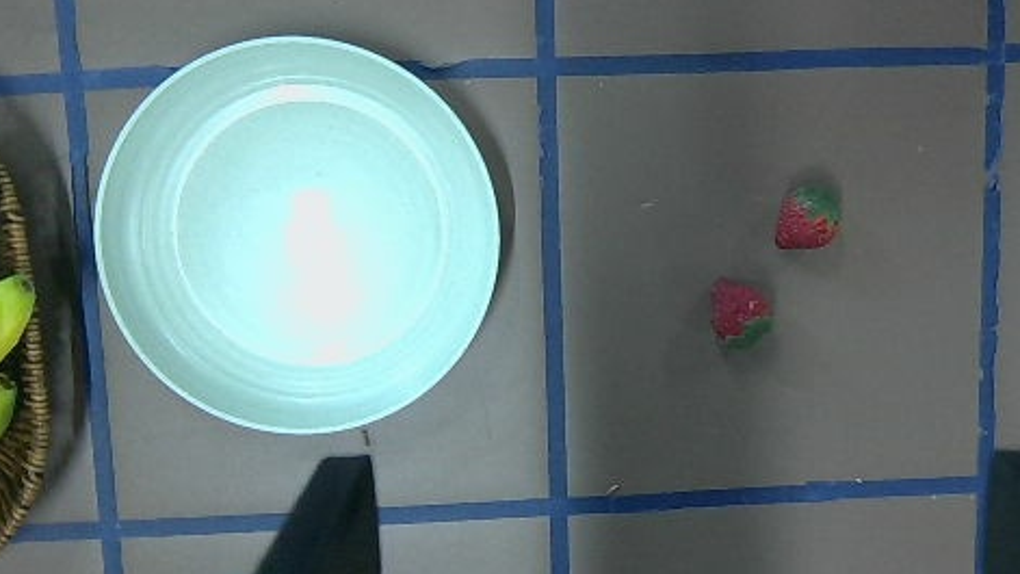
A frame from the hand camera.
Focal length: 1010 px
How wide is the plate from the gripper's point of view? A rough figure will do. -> Roughly 195 millimetres.
